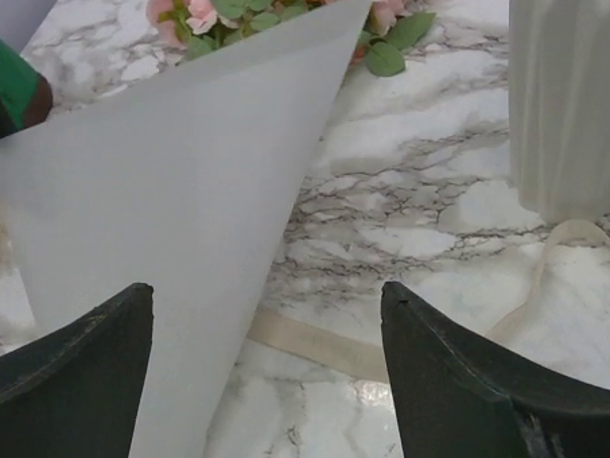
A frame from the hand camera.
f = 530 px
(1) If I tell someone standing where the camera is to look right of the leaf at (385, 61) to find the vase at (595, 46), is that correct advice?
1. no
2. yes
Solution: 2
(2) Panning a tight window horizontally from the leaf toward the vase: is that a pan to the left or right?
1. right
2. left
Solution: 1
(3) Does the vase fall short of being as close to the camera as the leaf?
1. no
2. yes
Solution: 1
(4) Is it false that the leaf is closer to the camera than the vase?
1. no
2. yes
Solution: 2
